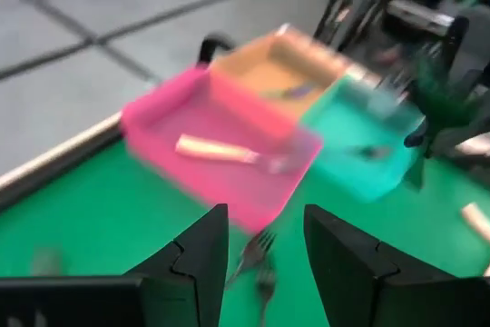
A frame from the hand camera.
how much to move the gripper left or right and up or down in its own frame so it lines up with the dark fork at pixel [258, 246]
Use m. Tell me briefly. Go 0.013m to the right and 0.177m down.
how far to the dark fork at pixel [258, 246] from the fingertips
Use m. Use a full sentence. Distance from the claw tips to the dark fork at pixel [258, 246] is estimated at 0.293m.
